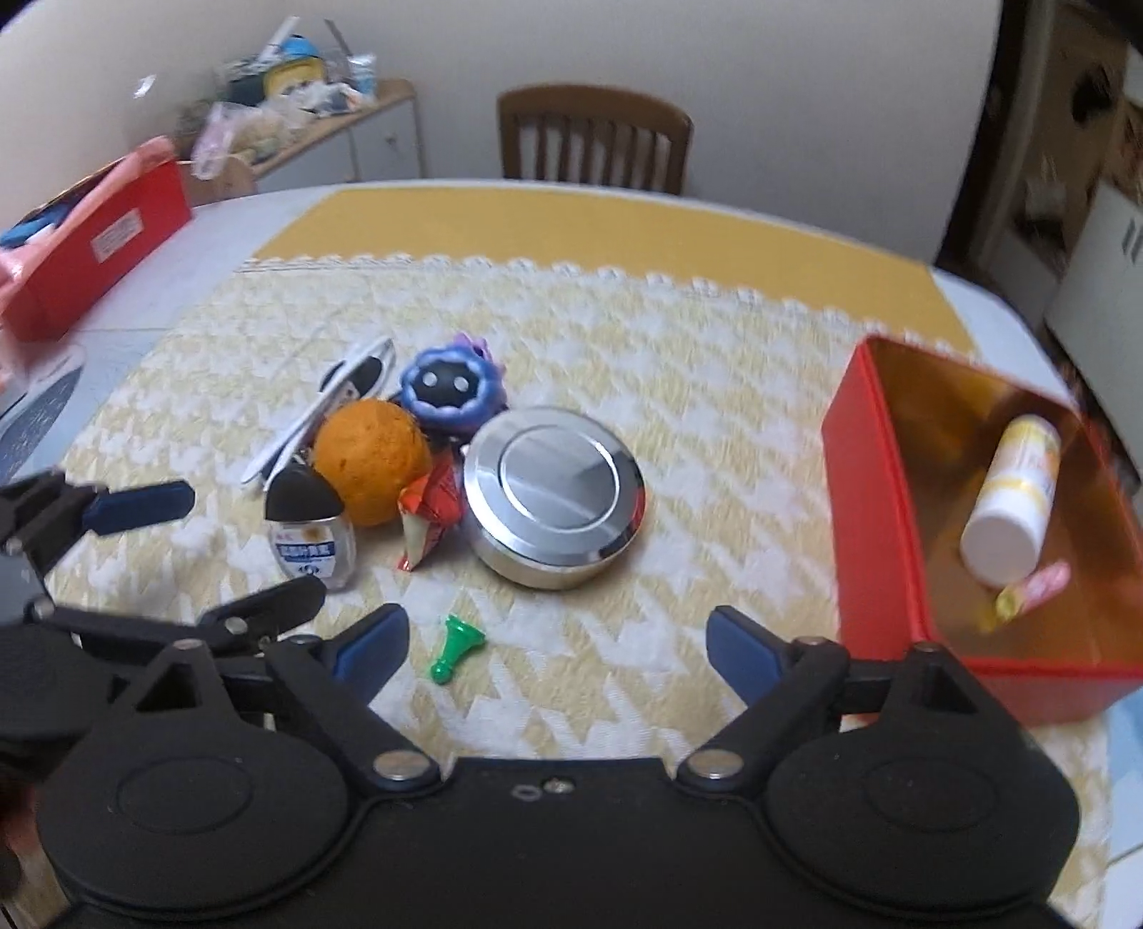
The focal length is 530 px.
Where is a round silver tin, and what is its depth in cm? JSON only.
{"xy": [553, 492], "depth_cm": 20.4}
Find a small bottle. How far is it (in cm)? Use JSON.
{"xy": [311, 534], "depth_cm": 19.2}
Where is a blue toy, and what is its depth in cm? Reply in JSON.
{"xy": [454, 385], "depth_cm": 23.2}
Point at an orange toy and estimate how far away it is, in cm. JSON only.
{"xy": [371, 449], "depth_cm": 19.9}
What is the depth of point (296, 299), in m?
0.360
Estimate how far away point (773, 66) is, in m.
0.760
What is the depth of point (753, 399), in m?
0.288
